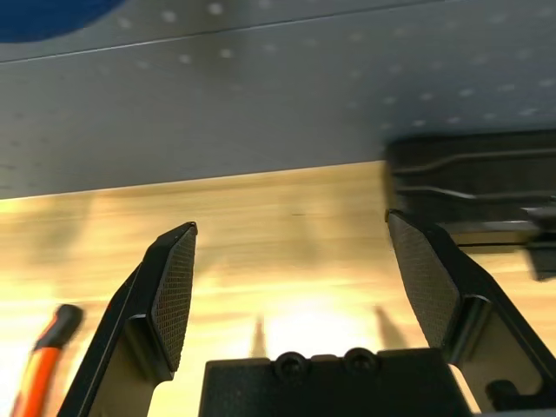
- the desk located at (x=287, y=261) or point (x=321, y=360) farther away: desk located at (x=287, y=261)
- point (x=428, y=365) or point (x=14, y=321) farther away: point (x=14, y=321)
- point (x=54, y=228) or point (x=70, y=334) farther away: point (x=54, y=228)
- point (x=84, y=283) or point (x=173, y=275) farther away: point (x=84, y=283)
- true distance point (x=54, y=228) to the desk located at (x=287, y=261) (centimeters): 19.6
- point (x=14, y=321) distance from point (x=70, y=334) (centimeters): 5.0
